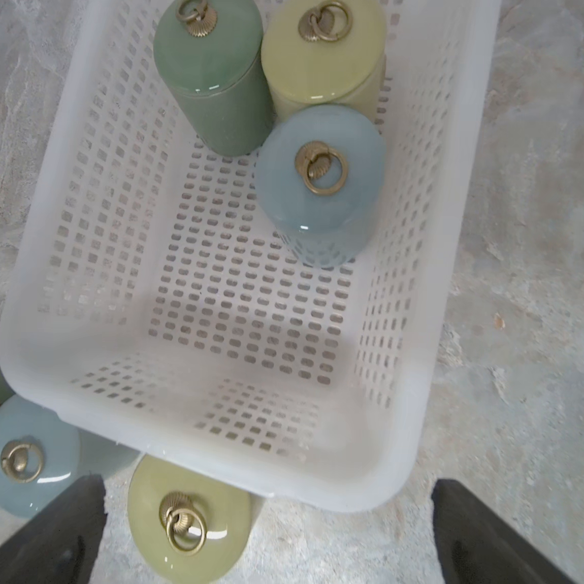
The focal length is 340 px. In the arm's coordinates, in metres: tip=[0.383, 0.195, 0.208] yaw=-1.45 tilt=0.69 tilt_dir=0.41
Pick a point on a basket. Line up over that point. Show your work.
Basket: pixel (222, 453)
Where the gripper would land: (319, 412)
Gap right in the image ≈ -0.047 m
Gap up in the image ≈ -0.013 m
Image right, in the arm's axes = (cos(yaw), sin(yaw)) = (cos(-1.45), sin(-1.45)) = (0.121, -0.993)
Image up, in the arm's axes = (-sin(yaw), cos(yaw)) = (0.993, 0.121)
Move = gap right · image right + gap up · image up = -0.047 · (0.121, -0.993) + (-0.013) · (0.993, 0.121) = (-0.019, 0.045) m
Goal = tip + move = (0.383, 0.195) + (-0.019, 0.045) = (0.364, 0.240) m
Distance to move = √((-0.019)² + 0.045²) = 0.049 m
Already lined up (within 0.02 m)? 0.049 ≥ 0.02, so no
